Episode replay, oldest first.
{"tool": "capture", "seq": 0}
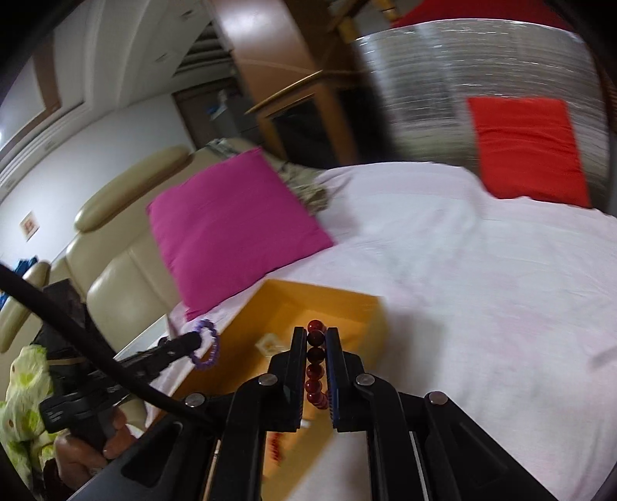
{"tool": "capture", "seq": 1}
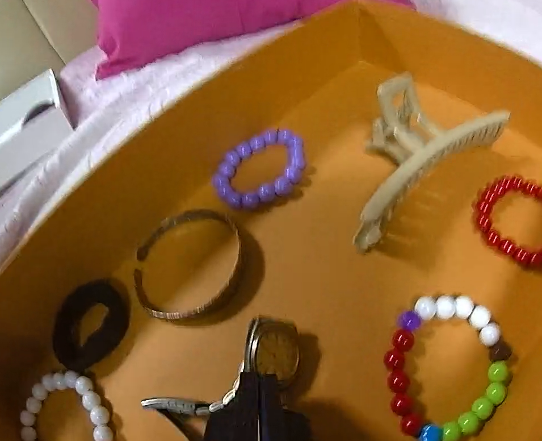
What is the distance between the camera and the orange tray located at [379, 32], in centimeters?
Approx. 22.7 cm.
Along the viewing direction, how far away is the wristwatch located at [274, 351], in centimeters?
Approx. 12.6 cm.
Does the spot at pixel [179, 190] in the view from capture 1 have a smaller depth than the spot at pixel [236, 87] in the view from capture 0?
Yes.
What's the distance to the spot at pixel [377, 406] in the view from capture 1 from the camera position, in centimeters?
Approx. 11.6 cm.
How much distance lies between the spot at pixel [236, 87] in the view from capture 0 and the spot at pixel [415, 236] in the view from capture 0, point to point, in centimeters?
Approx. 545.0 cm.
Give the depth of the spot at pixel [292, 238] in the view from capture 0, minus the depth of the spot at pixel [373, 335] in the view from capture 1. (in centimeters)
38.5 cm.
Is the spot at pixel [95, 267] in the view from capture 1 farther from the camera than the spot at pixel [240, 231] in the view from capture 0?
No.
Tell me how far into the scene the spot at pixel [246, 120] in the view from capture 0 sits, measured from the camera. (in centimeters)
Approx. 365.6 cm.
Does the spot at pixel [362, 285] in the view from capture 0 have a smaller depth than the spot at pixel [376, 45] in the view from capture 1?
No.
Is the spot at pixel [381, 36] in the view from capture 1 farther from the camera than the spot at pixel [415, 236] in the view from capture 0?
No.
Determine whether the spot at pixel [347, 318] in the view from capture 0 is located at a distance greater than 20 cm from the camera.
Yes.
